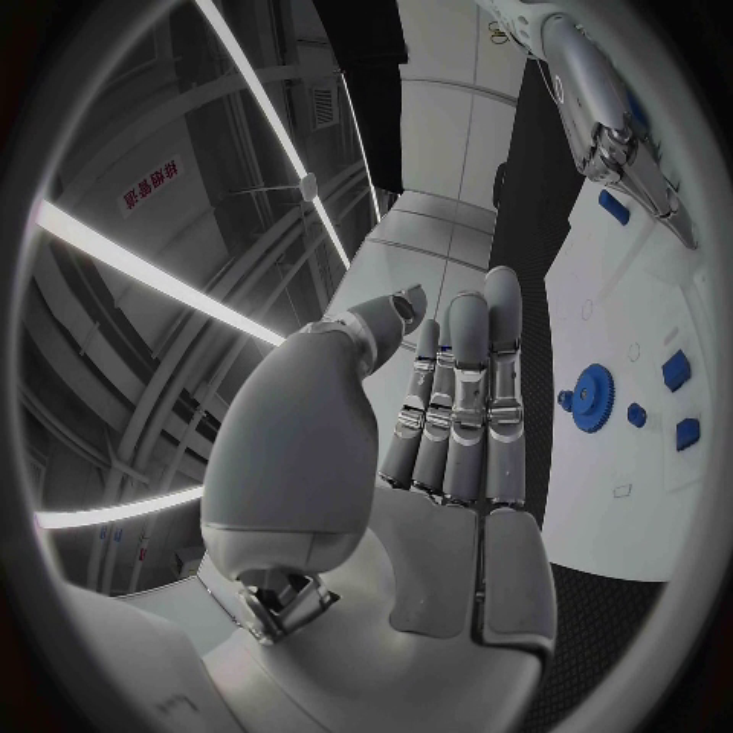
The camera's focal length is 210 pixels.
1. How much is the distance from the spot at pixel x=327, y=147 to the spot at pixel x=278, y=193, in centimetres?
Somewhere around 122 cm.
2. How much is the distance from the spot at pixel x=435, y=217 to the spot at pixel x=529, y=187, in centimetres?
Somewhere around 184 cm.
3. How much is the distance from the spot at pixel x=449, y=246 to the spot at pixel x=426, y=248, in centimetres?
Somewhere around 22 cm.
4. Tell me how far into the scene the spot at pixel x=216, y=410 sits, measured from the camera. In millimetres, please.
Somewhere near 1929 mm.
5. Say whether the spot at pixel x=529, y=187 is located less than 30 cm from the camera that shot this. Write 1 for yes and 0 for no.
0
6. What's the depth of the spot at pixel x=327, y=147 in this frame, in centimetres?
Looks like 255 cm.
